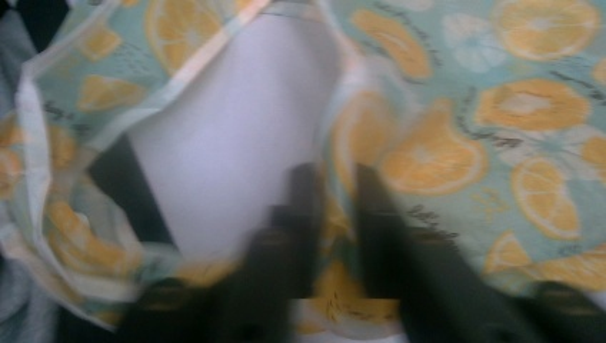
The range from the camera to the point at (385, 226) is 0.075 m.
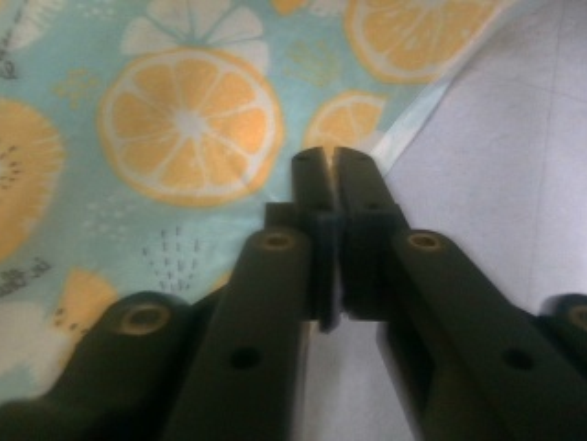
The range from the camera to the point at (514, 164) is 0.122 m.
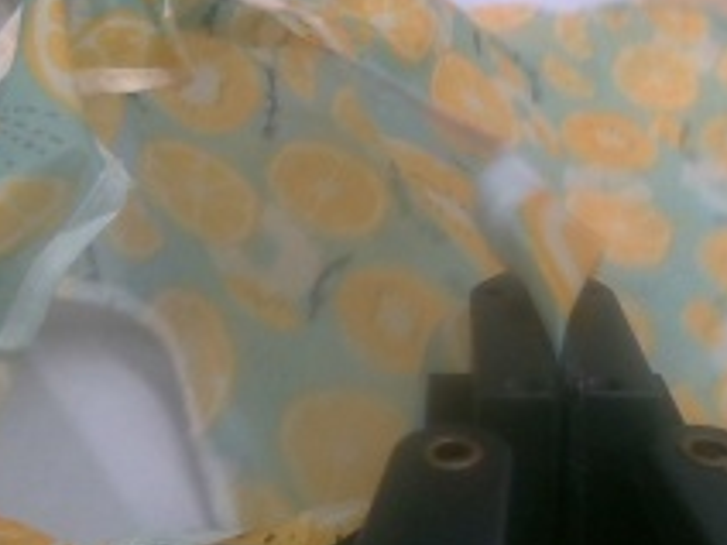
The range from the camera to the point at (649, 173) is 0.337 m.
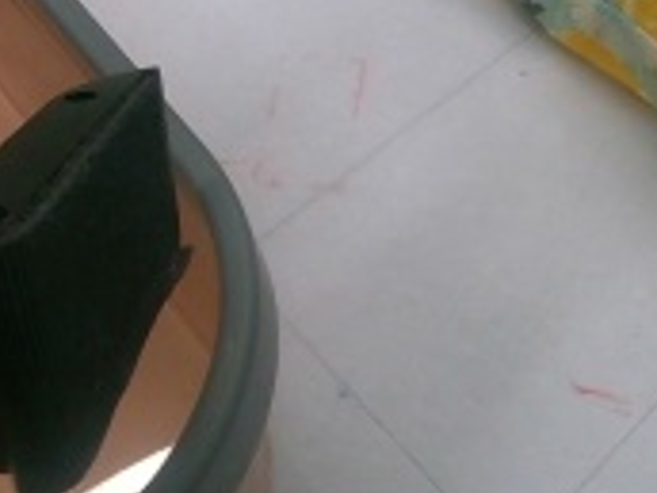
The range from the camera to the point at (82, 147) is 0.087 m.
